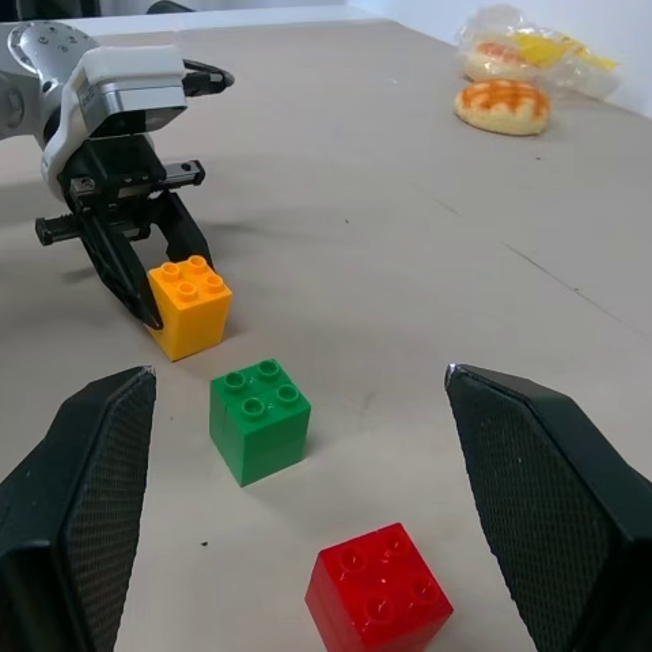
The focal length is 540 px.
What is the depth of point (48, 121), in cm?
29.7
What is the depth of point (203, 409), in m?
0.251
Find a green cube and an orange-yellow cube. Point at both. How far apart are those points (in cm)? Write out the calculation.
Green cube: at (261, 413), depth ≈ 20.4 cm
Orange-yellow cube: at (192, 295), depth ≈ 25.4 cm
Difference across the image ≈ 5.7 cm
Depth difference = 25.4 - 20.4 = 5.0 cm
Straight-line distance = √(difference across the image² + depth difference²) = √(5.7² + 5.0²) = 7.6 cm
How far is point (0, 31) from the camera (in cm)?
28.5
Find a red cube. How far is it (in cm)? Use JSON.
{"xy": [375, 598], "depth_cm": 15.7}
